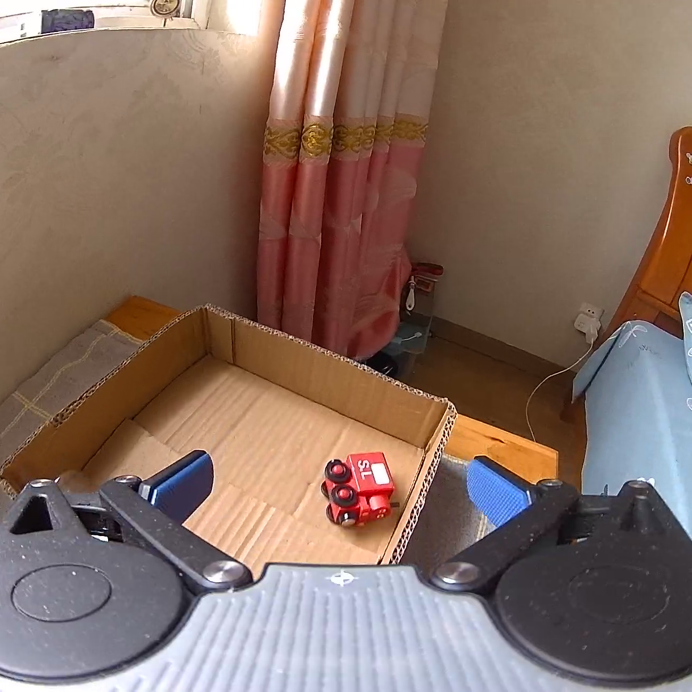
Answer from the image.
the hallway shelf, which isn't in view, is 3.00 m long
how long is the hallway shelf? 3.00 m
How far should the jaws open to grab the red toy train at x=362, y=493, in centimetres? No need to be exact. Leave out the unit. 5
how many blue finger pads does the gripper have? two
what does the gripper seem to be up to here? probably picking up or placing a toy
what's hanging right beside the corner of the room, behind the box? a pink curtain
